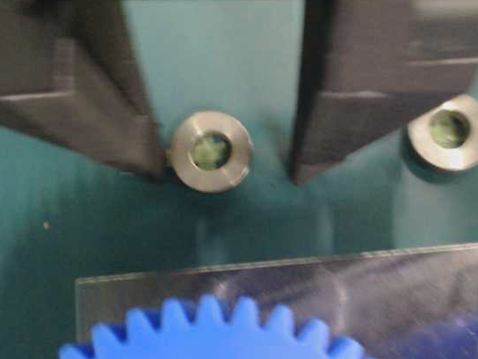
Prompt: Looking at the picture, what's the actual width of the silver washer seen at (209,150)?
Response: 24mm, roughly.

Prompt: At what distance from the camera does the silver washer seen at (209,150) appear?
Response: About 169mm.

